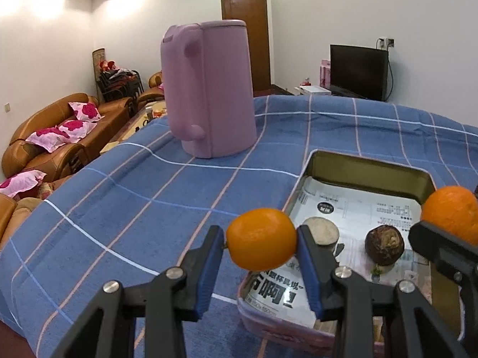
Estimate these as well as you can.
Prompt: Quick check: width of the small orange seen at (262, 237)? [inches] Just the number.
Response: 1.4

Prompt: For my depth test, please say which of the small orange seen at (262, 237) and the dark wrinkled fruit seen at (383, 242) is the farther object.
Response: dark wrinkled fruit

